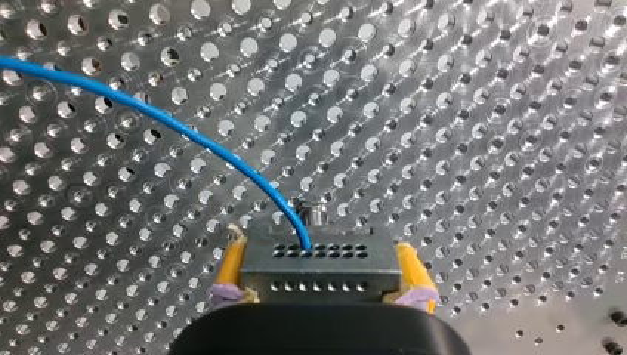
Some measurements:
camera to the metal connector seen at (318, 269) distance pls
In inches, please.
Roughly 5.0 inches
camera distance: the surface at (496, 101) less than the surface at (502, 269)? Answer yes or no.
Yes
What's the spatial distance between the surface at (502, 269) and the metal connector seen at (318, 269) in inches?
Roughly 8.0 inches
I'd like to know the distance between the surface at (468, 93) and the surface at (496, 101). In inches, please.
Roughly 0.6 inches
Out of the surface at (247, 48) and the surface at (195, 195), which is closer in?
The surface at (247, 48)
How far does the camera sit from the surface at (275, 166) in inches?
Roughly 9.8 inches
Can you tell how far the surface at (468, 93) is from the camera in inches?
Roughly 9.3 inches
